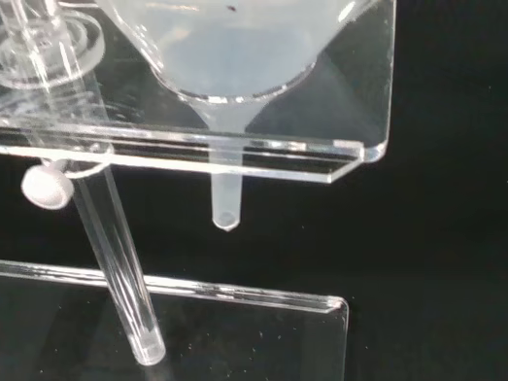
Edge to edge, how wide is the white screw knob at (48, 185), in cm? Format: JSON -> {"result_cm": 1.3}
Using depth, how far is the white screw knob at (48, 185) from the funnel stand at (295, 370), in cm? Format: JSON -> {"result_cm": 17.1}
